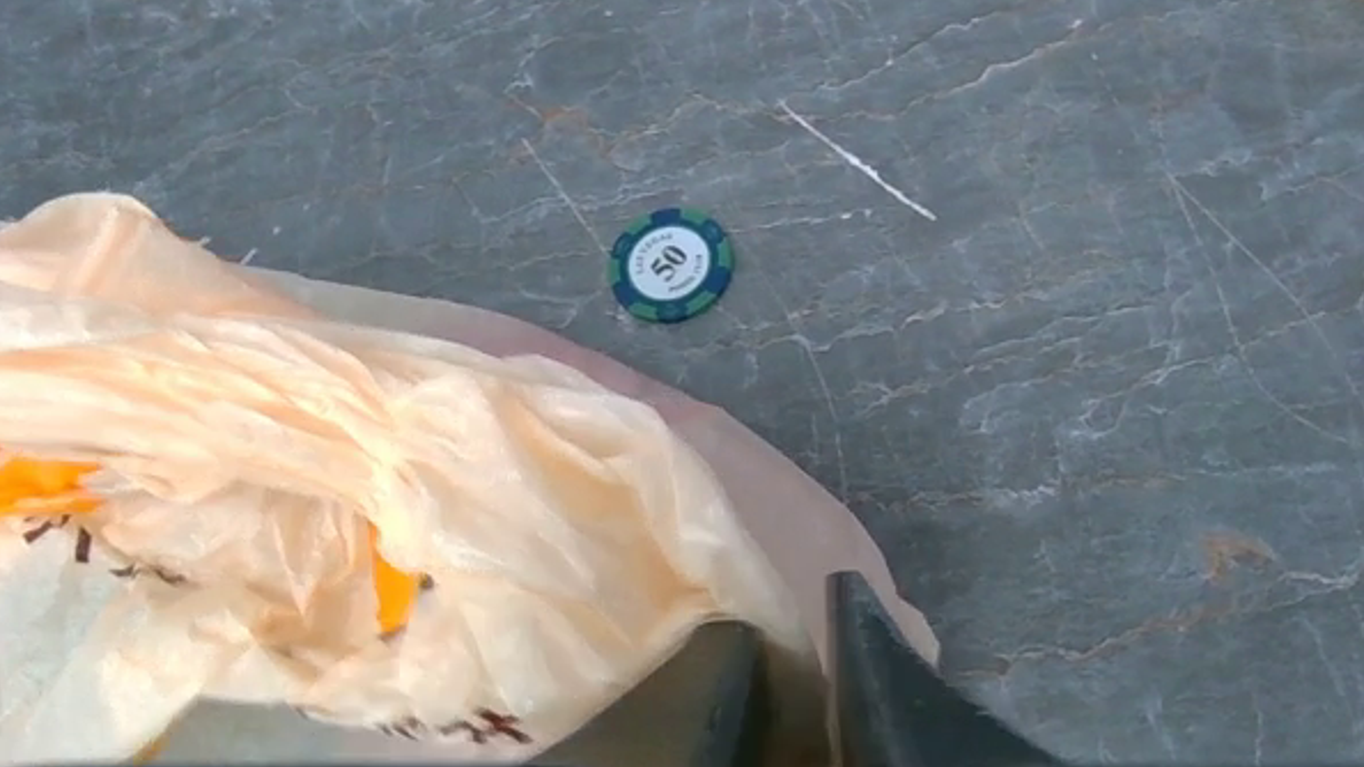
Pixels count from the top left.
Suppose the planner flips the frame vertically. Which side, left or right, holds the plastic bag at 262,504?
Left
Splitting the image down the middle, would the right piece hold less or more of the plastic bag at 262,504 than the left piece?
Less
